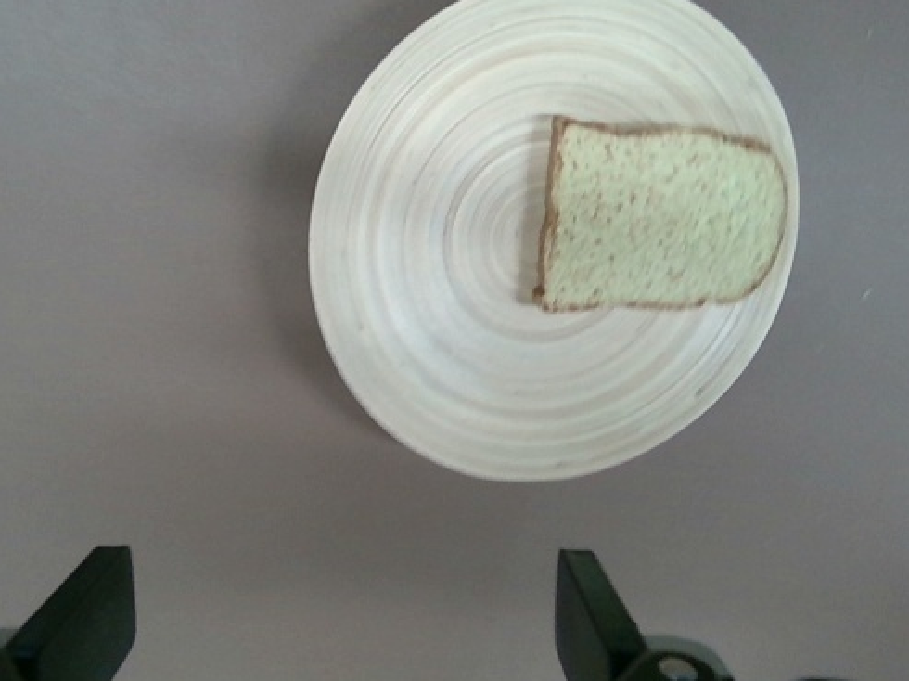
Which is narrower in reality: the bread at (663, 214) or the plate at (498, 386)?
the bread
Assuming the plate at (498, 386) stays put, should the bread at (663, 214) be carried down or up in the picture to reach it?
down
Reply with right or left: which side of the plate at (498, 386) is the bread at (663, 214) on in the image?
right
